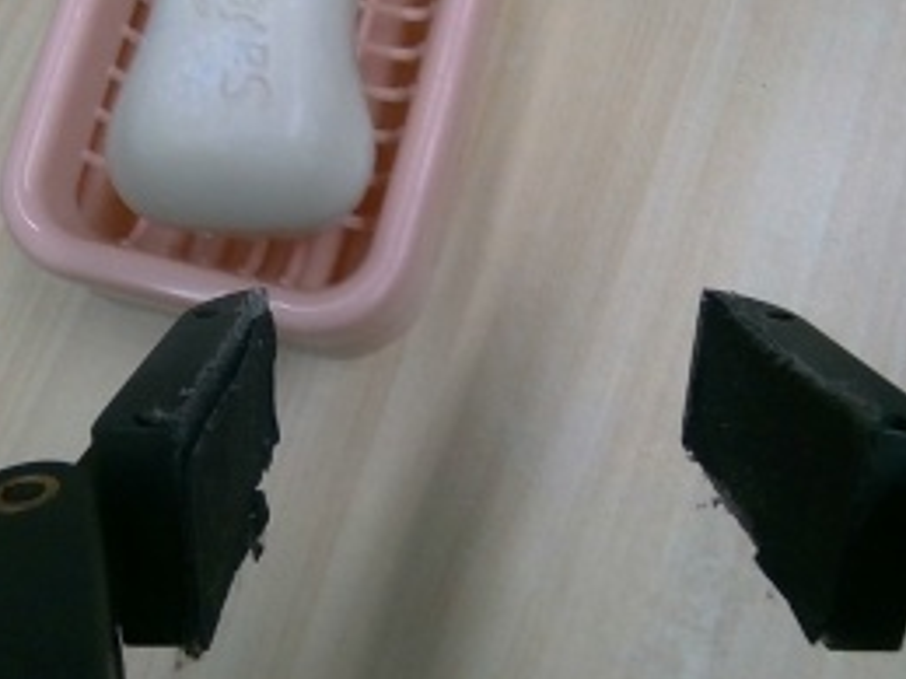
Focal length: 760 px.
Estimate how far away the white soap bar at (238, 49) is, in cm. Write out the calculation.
True size: about 3.8 cm
Edge pixels: (143, 42), (355, 59)
Apparent size = sqrt((355 - 143)^2 + (59 - 42)^2) = 213 px
Distance = focal length * true size / apparent size = 760 * 3.8 / 213 = 13.6 cm
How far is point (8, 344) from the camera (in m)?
0.18
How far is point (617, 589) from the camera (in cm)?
16.3
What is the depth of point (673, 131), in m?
0.18
